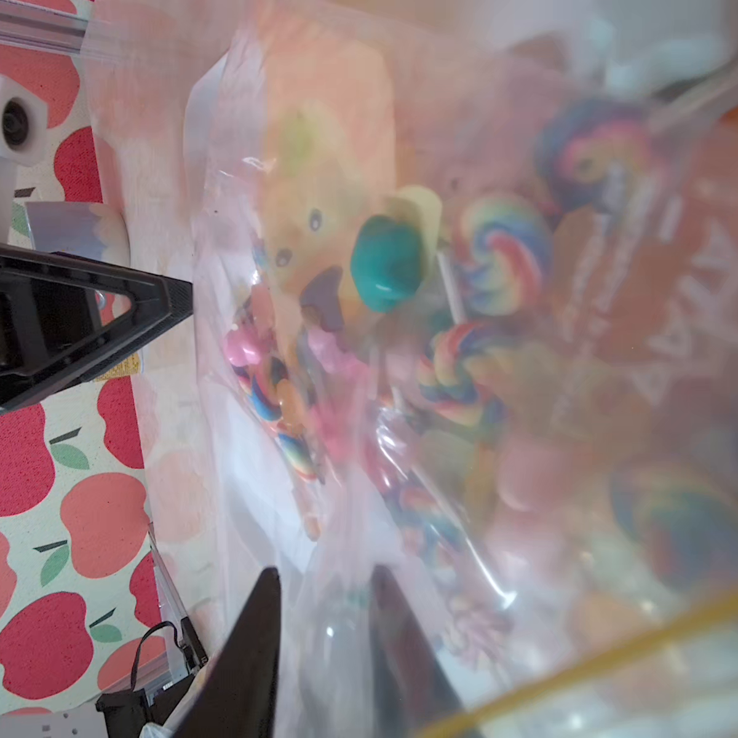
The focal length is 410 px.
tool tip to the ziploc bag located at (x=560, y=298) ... 8cm
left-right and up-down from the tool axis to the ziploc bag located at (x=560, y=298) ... right 5cm; up 6cm
